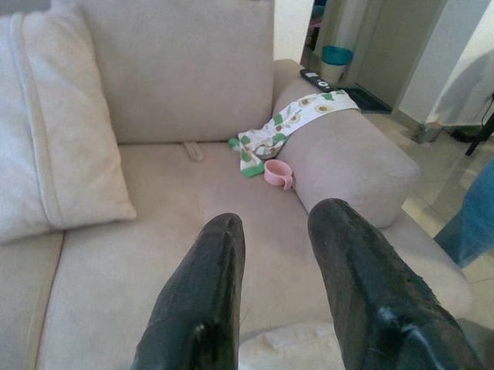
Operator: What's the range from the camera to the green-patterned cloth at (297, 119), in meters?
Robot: 0.873 meters
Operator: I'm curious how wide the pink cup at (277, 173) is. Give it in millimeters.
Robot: 76 millimeters
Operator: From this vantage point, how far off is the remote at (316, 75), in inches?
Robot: 39.1 inches
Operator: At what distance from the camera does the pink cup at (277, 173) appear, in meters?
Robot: 0.832 meters
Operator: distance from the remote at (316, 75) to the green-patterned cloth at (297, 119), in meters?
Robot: 0.220 meters
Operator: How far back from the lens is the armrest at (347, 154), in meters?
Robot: 0.727 meters
